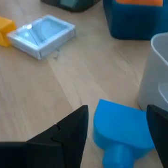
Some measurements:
- Determine whether the point at column 147, row 41 is located at a distance greater than 150 mm from the camera.
= yep
- Work out how far the blue brick at pixel column 121, row 129 is from the camera's viewpoint. (Unit: mm) Digits only.
= 130
- Which object, the point at column 96, row 134 or the point at column 22, row 159, has more distance to the camera?
= point at column 96, row 134
- What's the spatial distance between the blue brick at pixel column 121, row 129 and the point at column 2, row 105 (mm)? Digits only.
= 138
- Is the point at column 149, row 37 further away from the camera than the point at column 24, row 95?
= yep
- depth of the point at column 2, row 105
(Unit: mm) Digits only.
= 186
- What's the camera depth reading for the point at column 85, row 30 (mm)? Digits only.
= 300
- So how far is the point at column 24, row 95 from the point at column 96, row 134 (mm)? Digits only.
= 107
